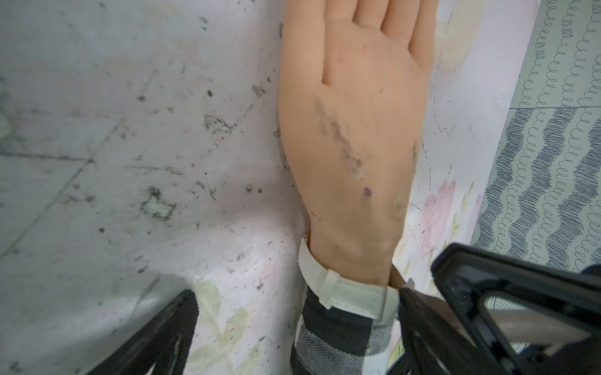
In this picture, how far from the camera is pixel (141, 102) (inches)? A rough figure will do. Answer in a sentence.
The camera is separated from pixel (141, 102) by 3 in.

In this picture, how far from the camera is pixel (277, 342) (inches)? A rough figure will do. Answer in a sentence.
The camera is separated from pixel (277, 342) by 5 in.

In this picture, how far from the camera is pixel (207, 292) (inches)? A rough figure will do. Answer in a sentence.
The camera is separated from pixel (207, 292) by 4 in.

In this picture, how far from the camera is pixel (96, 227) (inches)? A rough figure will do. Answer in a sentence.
The camera is separated from pixel (96, 227) by 3 in.

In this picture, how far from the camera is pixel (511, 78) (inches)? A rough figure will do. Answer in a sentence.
The camera is separated from pixel (511, 78) by 14 in.

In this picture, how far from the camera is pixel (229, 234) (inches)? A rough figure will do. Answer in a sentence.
The camera is separated from pixel (229, 234) by 4 in.

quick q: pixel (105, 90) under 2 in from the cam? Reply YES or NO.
NO

